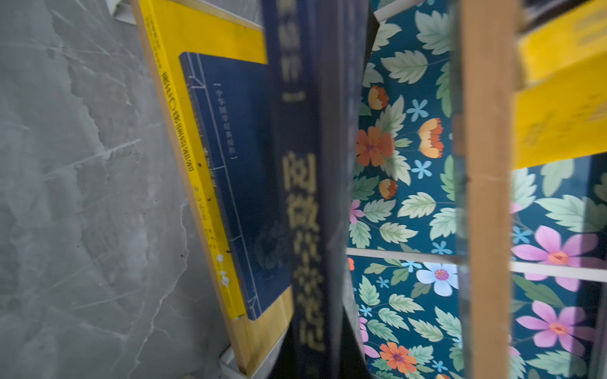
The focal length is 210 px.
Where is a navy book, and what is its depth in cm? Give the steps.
Pixel: (226, 83)
Endpoints: (222, 57), (279, 296)
Size in pixels = √((279 - 222)² + (296 - 57)²) = 246 px
Physical size ≈ 18.3 cm
Distance = focal length · physical size / size in pixels = 210 · 18.3 / 246 = 15.6 cm
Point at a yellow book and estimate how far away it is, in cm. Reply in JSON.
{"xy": [182, 29], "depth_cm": 13.2}
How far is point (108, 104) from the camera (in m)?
0.14
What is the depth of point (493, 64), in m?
0.06
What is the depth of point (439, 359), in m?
0.47
